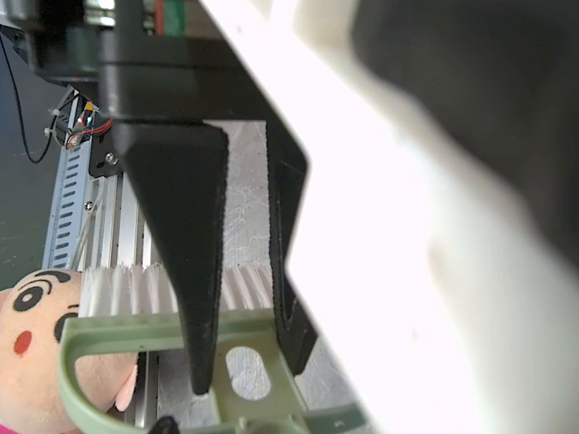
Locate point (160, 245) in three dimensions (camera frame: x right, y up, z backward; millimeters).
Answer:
(-28, -6, -90)

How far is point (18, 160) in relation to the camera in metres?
0.505

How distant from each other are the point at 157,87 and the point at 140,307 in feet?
0.285

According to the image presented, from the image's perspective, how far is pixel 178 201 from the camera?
0.085 meters

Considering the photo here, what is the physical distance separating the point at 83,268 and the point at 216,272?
1.191ft

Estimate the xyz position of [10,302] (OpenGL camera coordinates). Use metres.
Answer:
(-0.204, -0.058, -0.303)

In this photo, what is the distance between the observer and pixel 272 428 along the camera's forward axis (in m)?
0.106

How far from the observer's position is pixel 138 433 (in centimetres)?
10.3

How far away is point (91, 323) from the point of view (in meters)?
0.127

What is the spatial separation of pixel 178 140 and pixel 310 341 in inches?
2.80

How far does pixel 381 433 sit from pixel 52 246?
0.474 meters

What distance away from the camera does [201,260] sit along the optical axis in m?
0.094

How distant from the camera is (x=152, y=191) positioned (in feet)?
0.270

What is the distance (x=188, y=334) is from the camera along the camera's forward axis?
105mm

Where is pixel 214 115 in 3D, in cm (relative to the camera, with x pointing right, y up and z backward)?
(-1.5, 1.8, -7.9)

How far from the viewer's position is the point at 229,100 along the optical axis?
0.079 metres
